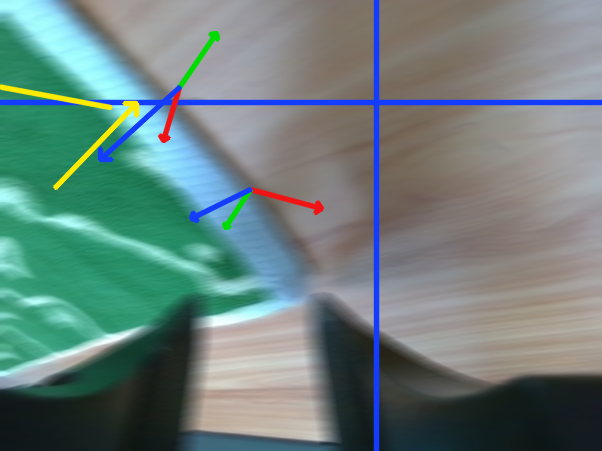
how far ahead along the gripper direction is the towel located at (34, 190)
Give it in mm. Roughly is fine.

44 mm

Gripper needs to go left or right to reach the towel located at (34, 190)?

left

